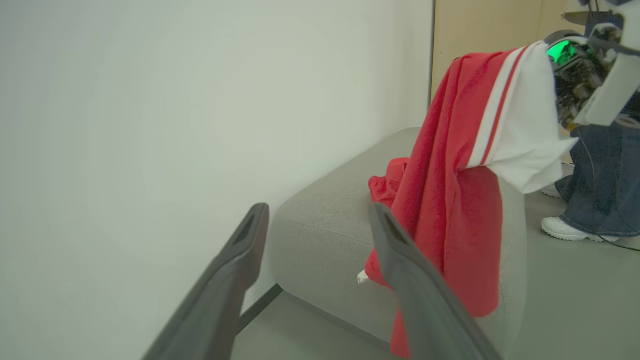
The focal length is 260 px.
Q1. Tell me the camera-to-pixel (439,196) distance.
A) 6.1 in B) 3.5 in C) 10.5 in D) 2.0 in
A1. C) 10.5 in

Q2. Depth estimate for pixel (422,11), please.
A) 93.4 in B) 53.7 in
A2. B) 53.7 in

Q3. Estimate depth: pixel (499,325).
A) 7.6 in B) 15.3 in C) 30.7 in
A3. B) 15.3 in

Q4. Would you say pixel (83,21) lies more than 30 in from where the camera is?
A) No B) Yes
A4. A) No

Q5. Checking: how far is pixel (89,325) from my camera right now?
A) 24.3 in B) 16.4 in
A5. B) 16.4 in

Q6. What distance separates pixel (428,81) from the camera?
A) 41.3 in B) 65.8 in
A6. B) 65.8 in

